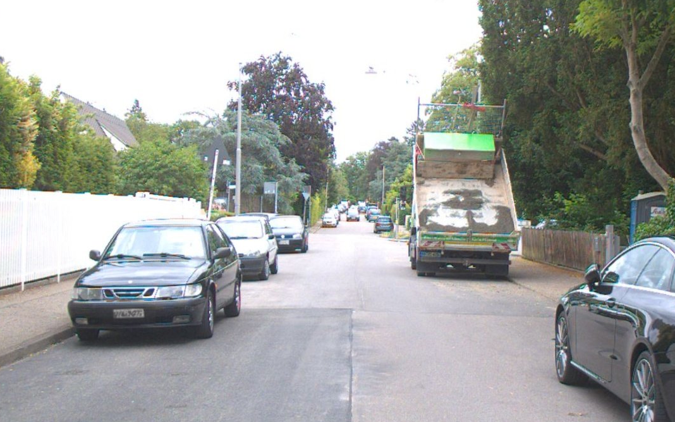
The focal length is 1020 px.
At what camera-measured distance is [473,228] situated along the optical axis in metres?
24.9

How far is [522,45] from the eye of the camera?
2644 cm

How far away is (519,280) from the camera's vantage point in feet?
79.4

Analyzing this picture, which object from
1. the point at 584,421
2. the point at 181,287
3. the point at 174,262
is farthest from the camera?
the point at 174,262

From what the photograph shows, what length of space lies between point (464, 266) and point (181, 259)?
13.6 meters

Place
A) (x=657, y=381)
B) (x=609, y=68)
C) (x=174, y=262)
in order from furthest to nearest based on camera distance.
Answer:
(x=609, y=68) → (x=174, y=262) → (x=657, y=381)

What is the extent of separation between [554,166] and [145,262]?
1734 centimetres

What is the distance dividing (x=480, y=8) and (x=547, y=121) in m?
3.43

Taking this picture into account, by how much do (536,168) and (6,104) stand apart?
20.0m

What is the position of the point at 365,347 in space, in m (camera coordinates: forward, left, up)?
(12.02, -0.33, -1.52)

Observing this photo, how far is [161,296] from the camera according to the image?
12.1 metres

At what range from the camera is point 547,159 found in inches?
1104

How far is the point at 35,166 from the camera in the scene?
18.2 meters

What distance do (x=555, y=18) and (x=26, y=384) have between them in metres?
17.1

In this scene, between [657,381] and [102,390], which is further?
[102,390]

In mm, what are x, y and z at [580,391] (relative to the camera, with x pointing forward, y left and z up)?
(9228, -2217, -1564)

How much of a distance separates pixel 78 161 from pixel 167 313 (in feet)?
37.4

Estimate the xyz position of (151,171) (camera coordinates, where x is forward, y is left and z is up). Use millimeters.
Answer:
(37490, 6773, 1368)

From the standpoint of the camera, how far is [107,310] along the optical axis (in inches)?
471

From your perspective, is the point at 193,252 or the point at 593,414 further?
the point at 193,252

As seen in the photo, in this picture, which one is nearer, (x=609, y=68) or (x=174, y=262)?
(x=174, y=262)

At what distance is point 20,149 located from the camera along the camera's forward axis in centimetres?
1766

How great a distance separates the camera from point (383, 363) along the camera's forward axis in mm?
10759
